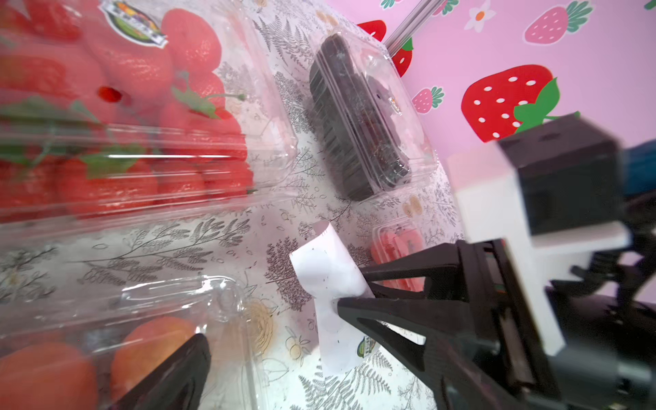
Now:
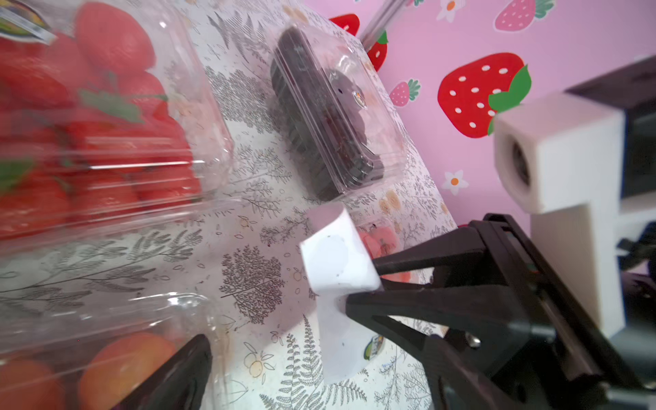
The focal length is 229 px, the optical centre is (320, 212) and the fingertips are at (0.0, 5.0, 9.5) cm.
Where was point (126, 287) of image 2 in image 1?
[189, 266]
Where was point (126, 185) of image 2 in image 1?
[197, 174]
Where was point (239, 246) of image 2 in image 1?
[280, 237]
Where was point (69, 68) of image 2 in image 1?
[162, 67]
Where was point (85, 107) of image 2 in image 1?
[172, 102]
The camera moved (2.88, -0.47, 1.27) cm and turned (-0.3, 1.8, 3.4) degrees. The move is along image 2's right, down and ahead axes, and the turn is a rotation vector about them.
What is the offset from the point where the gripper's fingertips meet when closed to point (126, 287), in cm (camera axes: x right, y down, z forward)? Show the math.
In image 1: (189, 266)
Lens distortion: small
Without the rotation = (189, 266) rotated by (0.3, -1.8, -3.4) degrees = (183, 274)
Parallax in x = 183 - 126 = 57 px
Pixels from centre = 183 - 320 = -137 px
Depth = (focal length × move right - pixels from centre × move ahead) / parallax = (229 × 2.88 - (-137) × 1.27) / 57 = (659.52 - (-173.99)) / 57 = 833.51 / 57 = 14.6 cm
Right of the camera ≈ -12.3 cm
Down from the camera ≈ 4.5 cm
Offset = (right, down, depth) - fingertips = (-12.3, 4.5, 14.6) - (0.0, 5.0, 9.5) = (-12.3, -0.5, 5.1) cm
Between the fingers? no
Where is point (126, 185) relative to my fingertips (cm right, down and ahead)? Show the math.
In image 1: (197, 174)
Lens distortion: small
Without the rotation = (197, 174) rotated by (0.3, -1.8, -3.4) degrees = (185, 180)
Parallax in x = 185 - 126 = 59 px
Pixels from centre = 185 - 320 = -135 px
Depth = (focal length × move right - pixels from centre × move ahead) / parallax = (229 × 2.88 - (-135) × 1.27) / 59 = (659.52 - (-171.45)) / 59 = 830.97 / 59 = 14.1 cm
Right of the camera = (x - centre x) × depth / focal length = (126 - 320) × 14.1 / 229 = -11.9 cm
Down from the camera = (y - centre y) × depth / focal length = (185 - 212) × 14.1 / 229 = -1.7 cm
Offset = (right, down, depth) - fingertips = (-11.9, -1.7, 14.1) - (0.0, 5.0, 9.5) = (-11.9, -6.7, 4.6) cm
Between the fingers? no
